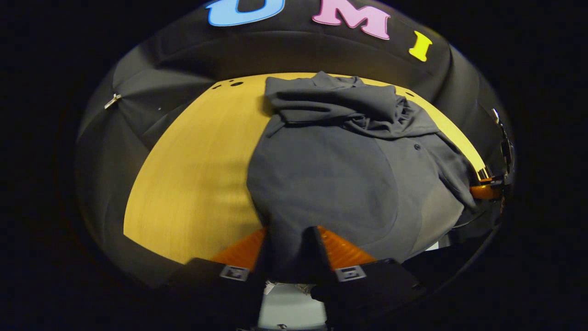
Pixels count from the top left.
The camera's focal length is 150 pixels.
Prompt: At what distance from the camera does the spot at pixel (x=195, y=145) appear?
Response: 217 mm

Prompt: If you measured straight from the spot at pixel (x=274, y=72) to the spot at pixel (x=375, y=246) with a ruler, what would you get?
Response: 751 mm

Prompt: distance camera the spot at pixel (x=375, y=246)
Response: 114 mm

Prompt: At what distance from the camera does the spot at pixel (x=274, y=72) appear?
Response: 540 mm

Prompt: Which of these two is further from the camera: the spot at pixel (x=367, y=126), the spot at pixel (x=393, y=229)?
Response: the spot at pixel (x=367, y=126)

